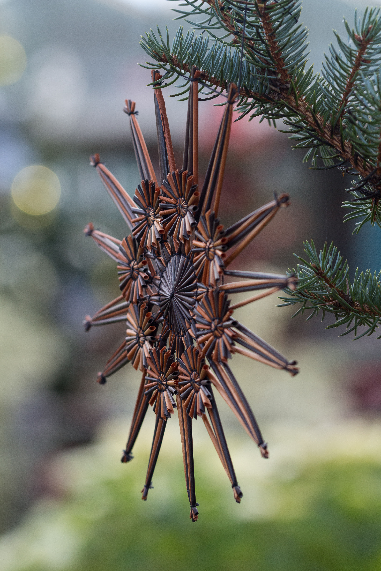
Question: Let's figure out how wide the dark brown straw spoke near column 218, row 158 is. Use millimetres. Just the number.
Answer: 7

Question: What's the distance from my viewpoint to the dark brown straw spoke near column 218, row 158? Use millimetres. Just the number.
Answer: 324

Question: In the real world, how long is the straw starburst ornament near column 183, row 289? Use millimetres. Just the number.
Answer: 230

